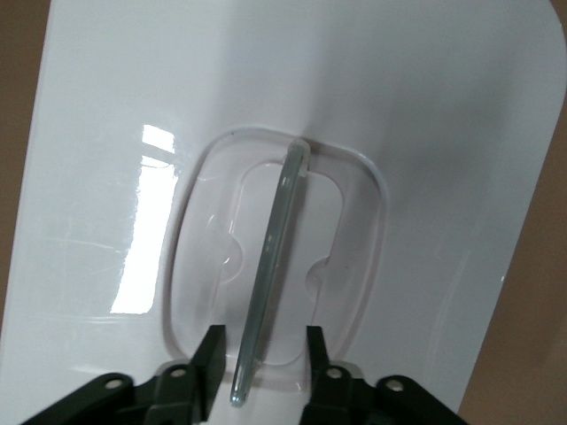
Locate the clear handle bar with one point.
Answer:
(268, 275)

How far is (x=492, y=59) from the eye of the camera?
0.164m

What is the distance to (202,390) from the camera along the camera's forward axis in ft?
0.406

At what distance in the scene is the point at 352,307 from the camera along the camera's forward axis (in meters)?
0.185

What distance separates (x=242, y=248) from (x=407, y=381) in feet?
0.316

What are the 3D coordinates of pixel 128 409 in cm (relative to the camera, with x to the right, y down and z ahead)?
(-4.8, 5.9, 10.4)

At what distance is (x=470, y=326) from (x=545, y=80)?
133 mm

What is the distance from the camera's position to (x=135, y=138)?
166mm

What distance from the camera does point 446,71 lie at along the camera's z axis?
0.540 ft

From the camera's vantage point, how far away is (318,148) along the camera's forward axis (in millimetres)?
170

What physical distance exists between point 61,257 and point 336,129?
153 mm

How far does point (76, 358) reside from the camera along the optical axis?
0.602ft

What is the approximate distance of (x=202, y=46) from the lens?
15.9 centimetres

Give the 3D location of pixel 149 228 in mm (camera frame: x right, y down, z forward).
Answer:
(-70, 6, 174)

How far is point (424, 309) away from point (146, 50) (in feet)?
0.631

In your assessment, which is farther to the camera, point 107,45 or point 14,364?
point 14,364
